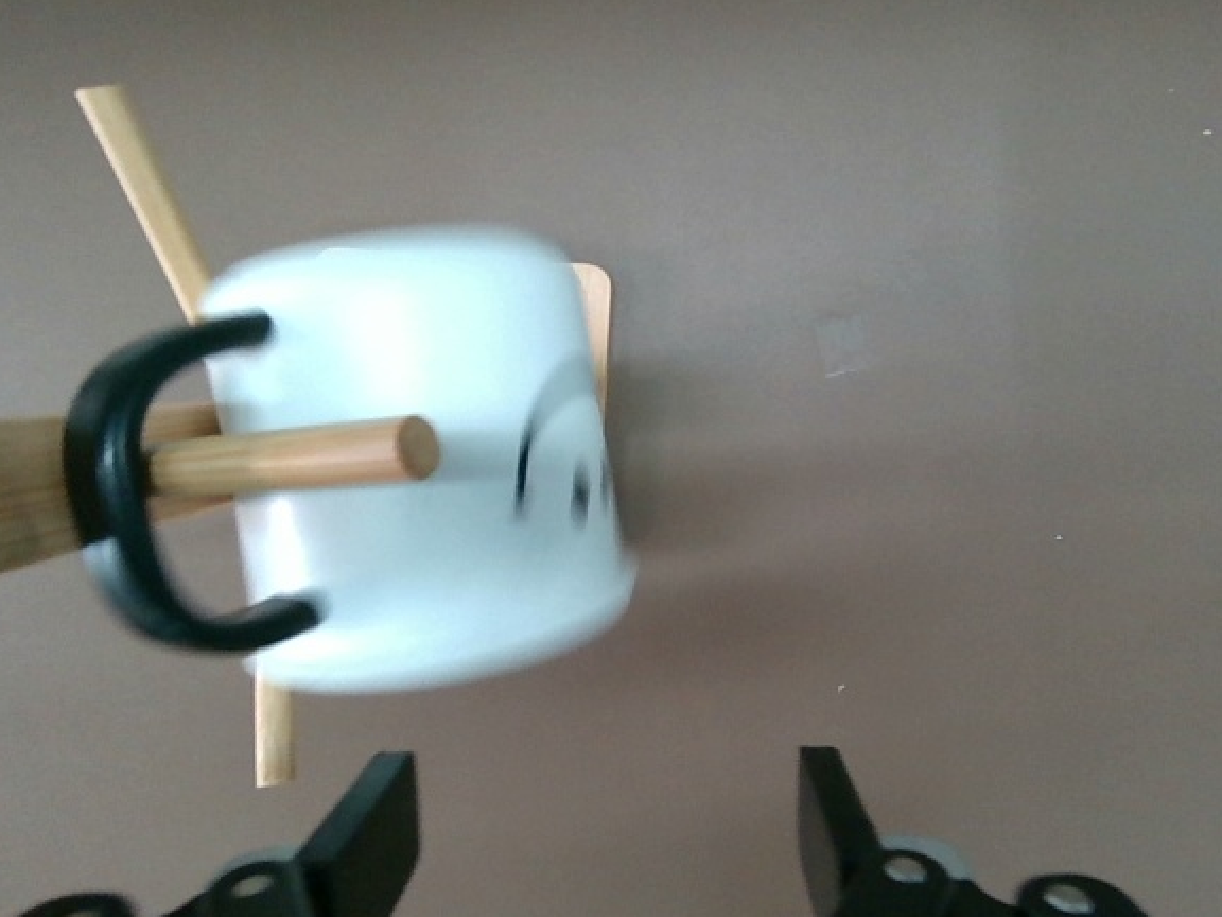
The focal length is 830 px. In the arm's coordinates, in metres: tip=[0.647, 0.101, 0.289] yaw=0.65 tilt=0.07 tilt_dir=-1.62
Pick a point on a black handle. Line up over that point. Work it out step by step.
Black handle: at (100, 442)
Spot straight below the gripper: (669, 506)
Offset right in the picture ≈ -0.082 m
Offset up in the picture ≈ 0.072 m
Picture right, in the arm's axes = (cos(yaw), sin(yaw)) = (cos(0.65), sin(0.65)) = (0.796, 0.605)
Picture up, in the arm's axes = (-sin(yaw), cos(yaw)) = (-0.605, 0.796)
Move = offset right × picture right + offset up × picture up = -0.082 × (0.796, 0.605) + 0.072 × (-0.605, 0.796) = (-0.109, 0.008) m
Target = tip + move = (0.647, 0.101) + (-0.109, 0.008) = (0.538, 0.109) m
Distance to move = √((-0.109)² + 0.008²) = 0.109 m
Lined up before the move (within 0.02 m)? 0.109 ≥ 0.02, so no
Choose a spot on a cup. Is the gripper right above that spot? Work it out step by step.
Cup: at (478, 569)
Spot straight below the gripper: (669, 506)
Offset right in the picture ≈ -0.028 m
Offset up in the picture ≈ 0.040 m (measured in the arm's xy plane; from this camera angle, the point appears below the landing spot)
Picture right, in the arm's axes = (cos(yaw), sin(yaw)) = (cos(0.65), sin(0.65)) = (0.796, 0.605)
Picture up, in the arm's axes = (-sin(yaw), cos(yaw)) = (-0.605, 0.796)
Move = offset right × picture right + offset up × picture up = -0.028 × (0.796, 0.605) + 0.040 × (-0.605, 0.796) = (-0.046, 0.015) m
Target = tip + move = (0.647, 0.101) + (-0.046, 0.015) = (0.601, 0.116) m
Distance to move = √((-0.046)² + 0.015²) = 0.048 m
Lined up (within 0.02 m)? 0.048 ≥ 0.02, so no
